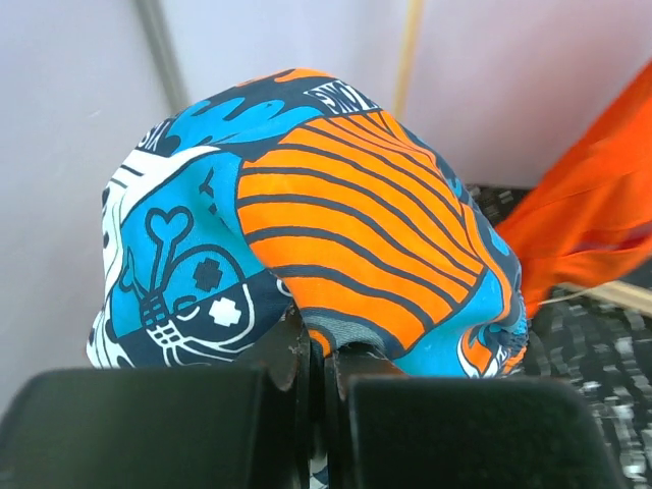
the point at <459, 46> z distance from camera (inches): 24
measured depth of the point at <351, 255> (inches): 4
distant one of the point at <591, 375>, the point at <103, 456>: point at <591, 375>
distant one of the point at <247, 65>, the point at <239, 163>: point at <247, 65>
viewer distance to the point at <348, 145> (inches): 5
